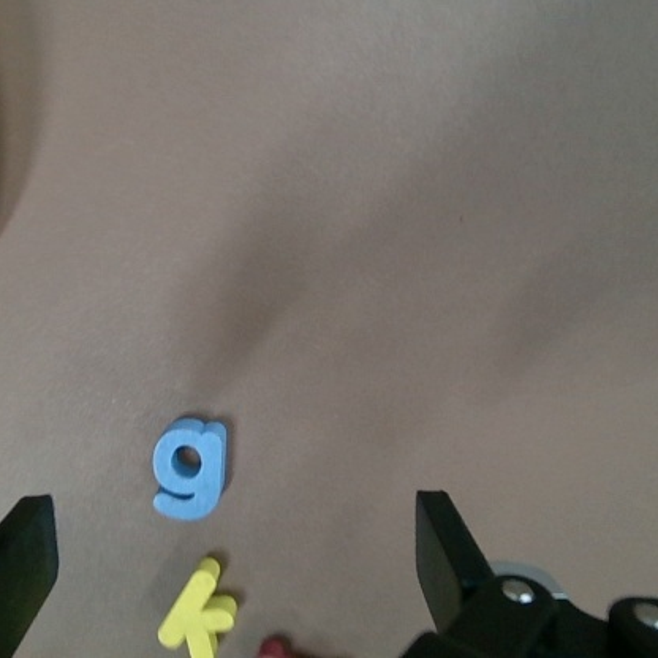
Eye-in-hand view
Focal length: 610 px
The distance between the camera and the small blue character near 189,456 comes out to 20.9 centimeters.
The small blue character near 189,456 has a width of 2.4 centimeters.
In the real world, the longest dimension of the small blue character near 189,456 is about 3.4 centimeters.
